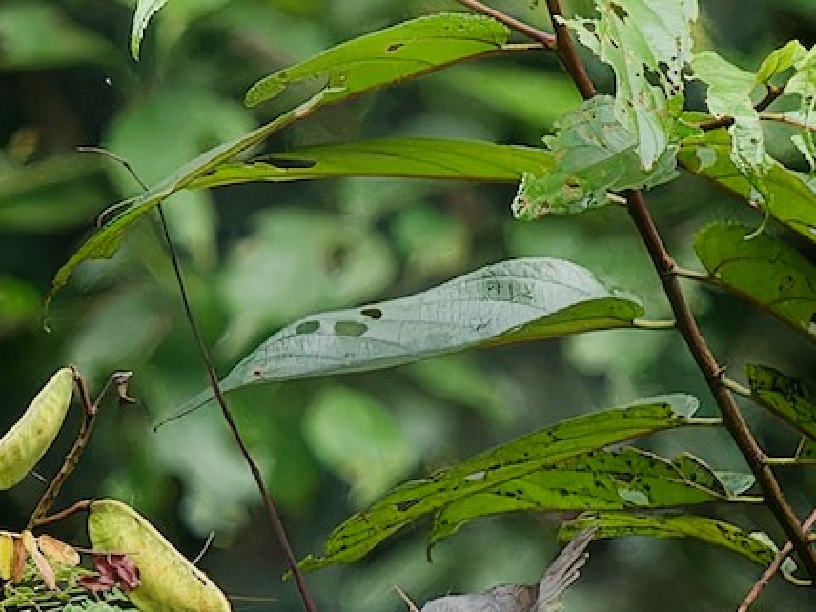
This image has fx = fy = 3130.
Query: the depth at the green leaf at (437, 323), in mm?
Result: It's 1244mm away.
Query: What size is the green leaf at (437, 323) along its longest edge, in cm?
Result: 19.1cm.
